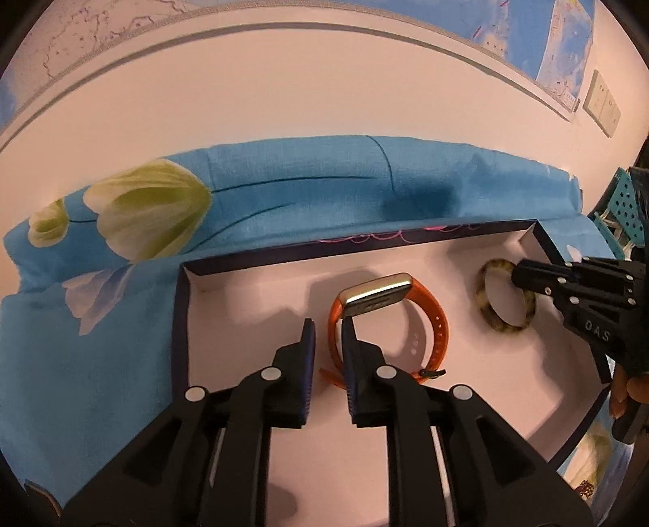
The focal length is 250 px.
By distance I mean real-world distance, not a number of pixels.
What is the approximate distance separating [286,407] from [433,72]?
9.60 inches

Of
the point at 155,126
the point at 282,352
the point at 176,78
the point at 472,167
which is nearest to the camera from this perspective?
the point at 282,352

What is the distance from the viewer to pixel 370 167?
0.194 meters

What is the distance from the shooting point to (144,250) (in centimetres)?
18.5

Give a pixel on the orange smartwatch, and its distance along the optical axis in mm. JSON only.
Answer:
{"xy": [410, 320], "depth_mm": 142}

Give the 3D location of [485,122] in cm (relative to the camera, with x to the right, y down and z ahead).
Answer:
(17.3, -15.1, 19.8)

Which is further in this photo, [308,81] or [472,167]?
[472,167]

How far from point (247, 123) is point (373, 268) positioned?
0.142m

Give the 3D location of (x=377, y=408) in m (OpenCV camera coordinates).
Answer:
(0.016, 0.045, 0.066)

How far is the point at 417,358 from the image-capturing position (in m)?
0.129

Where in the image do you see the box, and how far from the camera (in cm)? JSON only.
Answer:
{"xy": [190, 324], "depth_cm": 11.6}

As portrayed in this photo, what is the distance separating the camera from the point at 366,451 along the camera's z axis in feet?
0.323

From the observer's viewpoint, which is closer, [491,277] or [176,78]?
[176,78]

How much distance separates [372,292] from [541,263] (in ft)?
0.482

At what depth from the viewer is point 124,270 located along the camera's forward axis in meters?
0.143

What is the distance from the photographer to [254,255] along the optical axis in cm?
13.2

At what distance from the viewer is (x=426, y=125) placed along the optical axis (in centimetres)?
19.6

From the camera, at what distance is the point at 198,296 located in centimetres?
13.4

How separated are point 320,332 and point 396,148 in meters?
0.163
